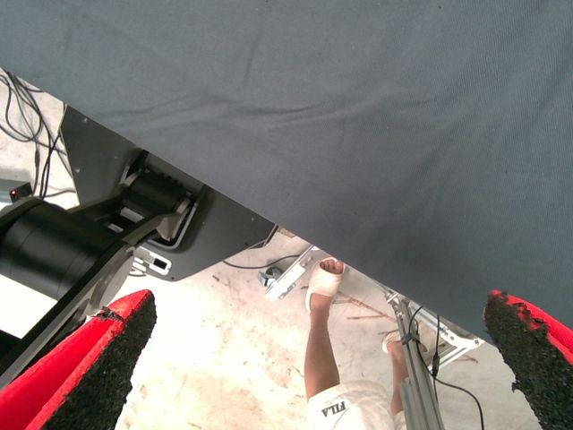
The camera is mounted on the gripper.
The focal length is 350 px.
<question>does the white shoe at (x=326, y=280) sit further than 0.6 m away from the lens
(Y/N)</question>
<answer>Y</answer>
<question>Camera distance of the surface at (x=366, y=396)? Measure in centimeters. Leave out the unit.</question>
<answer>87.1</answer>
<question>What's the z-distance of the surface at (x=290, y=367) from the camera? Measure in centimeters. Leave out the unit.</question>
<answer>144.1</answer>
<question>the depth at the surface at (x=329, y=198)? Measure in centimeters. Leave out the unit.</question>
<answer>27.4</answer>
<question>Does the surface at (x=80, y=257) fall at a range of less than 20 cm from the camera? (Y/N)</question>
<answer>N</answer>
